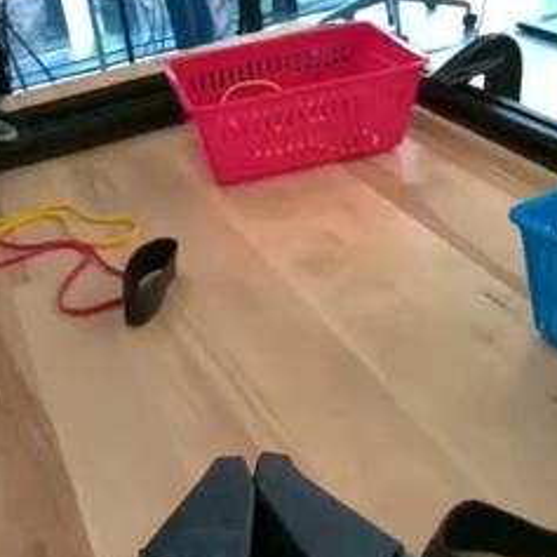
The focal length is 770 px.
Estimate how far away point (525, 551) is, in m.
0.231
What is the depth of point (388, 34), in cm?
51.2
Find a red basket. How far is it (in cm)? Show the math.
Position in the image: (297, 99)
Edge pixels: (193, 122), (418, 75)
Apparent size = √((418 - 193)² + (122 - 75)²) = 230 px
Actual size ≈ 14.0 cm
Depth = focal length × actual size / apparent size = 770 × 14.0 / 230 = 46.9 cm
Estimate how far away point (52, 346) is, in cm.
37.7
